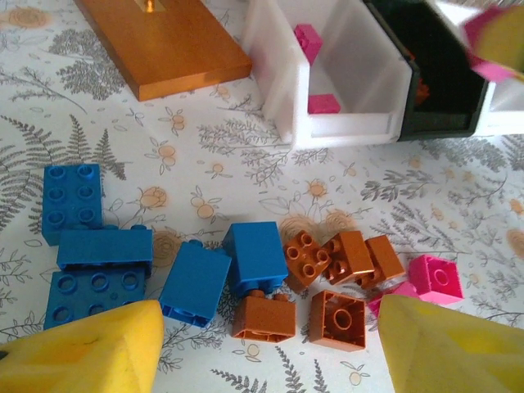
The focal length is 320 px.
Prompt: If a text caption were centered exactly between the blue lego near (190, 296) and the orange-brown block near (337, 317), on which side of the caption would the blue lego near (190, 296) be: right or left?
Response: left

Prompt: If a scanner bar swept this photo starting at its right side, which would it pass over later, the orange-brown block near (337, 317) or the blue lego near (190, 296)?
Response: the blue lego

